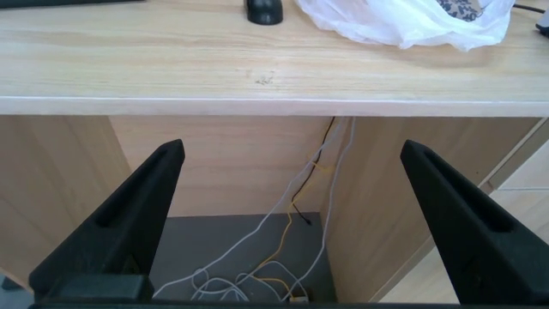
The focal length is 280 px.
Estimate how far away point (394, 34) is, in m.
0.330
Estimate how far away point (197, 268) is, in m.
1.079
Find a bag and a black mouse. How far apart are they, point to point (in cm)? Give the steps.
Bag: pixel (403, 22), depth ≈ 31.2 cm
Black mouse: pixel (271, 15), depth ≈ 37.7 cm
Gap in the image plane ≈ 15.4 cm
Depth gap = 37.7 - 31.2 = 6.5 cm
Distance = √(gap in the image plane² + depth gap²) = √(15.4² + 6.5²) = 16.7 cm
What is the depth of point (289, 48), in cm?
33.6
